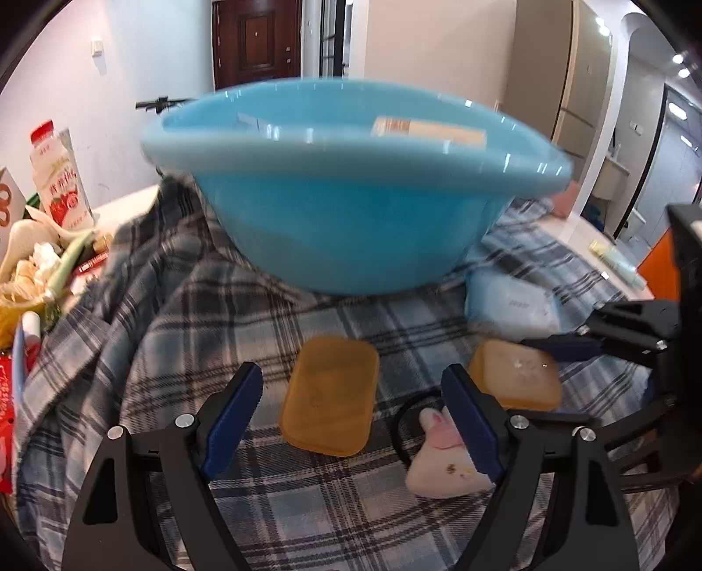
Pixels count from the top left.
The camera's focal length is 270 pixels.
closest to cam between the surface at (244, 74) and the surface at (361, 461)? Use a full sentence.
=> Measured from the camera, the closer of the surface at (244, 74) and the surface at (361, 461) is the surface at (361, 461).
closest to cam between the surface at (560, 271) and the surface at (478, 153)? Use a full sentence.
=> Measured from the camera, the closer of the surface at (560, 271) and the surface at (478, 153) is the surface at (478, 153).
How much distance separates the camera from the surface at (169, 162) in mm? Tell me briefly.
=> The camera depth at the surface at (169, 162) is 70 millimetres.
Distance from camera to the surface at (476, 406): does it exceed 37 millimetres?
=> Yep.
